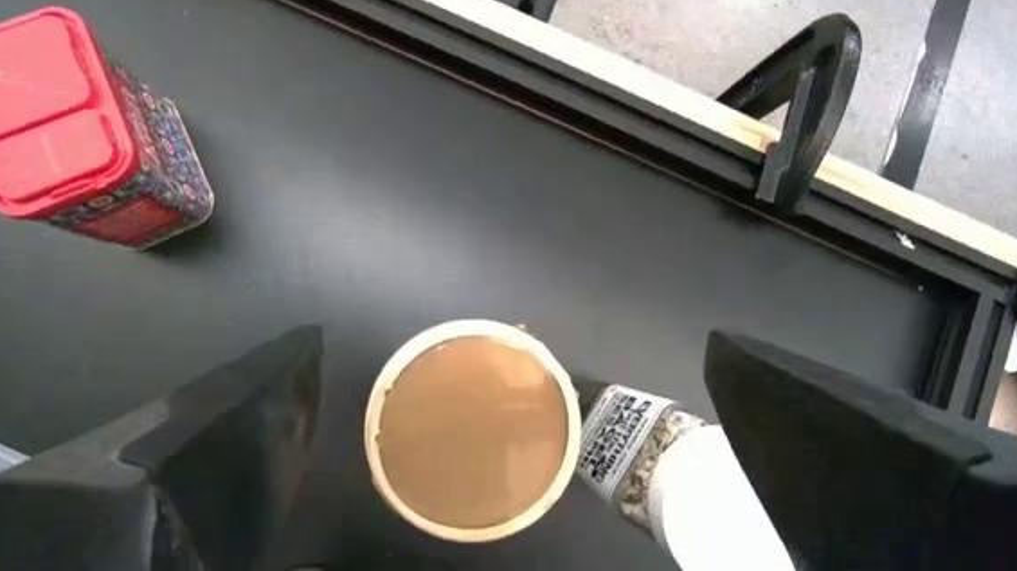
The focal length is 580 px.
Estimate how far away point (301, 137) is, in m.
0.278
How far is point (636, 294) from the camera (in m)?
0.271
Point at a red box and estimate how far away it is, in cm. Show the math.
Location: (67, 126)
Edges: (23, 15), (120, 243)
Size in pixels = sqrt((120 - 23)^2 + (243 - 15)^2) = 248 px
True size: about 8.8 cm
Depth = focal length * true size / size in pixels = 580 * 8.8 / 248 = 20.6 cm
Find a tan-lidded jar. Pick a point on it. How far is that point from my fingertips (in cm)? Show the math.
Where the fingertips would meet: at (520, 349), depth: about 10.9 cm
Tan-lidded jar: at (472, 431), depth: about 15.5 cm
Ahead = object depth - fingertip depth = 15.5 - 10.9 = 4.6 cm
Right of the fingertips: about -0.8 cm
Down from the fingertips: about 3.0 cm
Straight-line distance = sqrt(ahead^2 + right^2 + down^2) = sqrt(4.6^2 + (-0.8)^2 + 3.0^2) = 5.5 cm
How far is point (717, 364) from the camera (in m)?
0.103
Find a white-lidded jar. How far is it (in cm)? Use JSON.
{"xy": [701, 485], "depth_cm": 16.0}
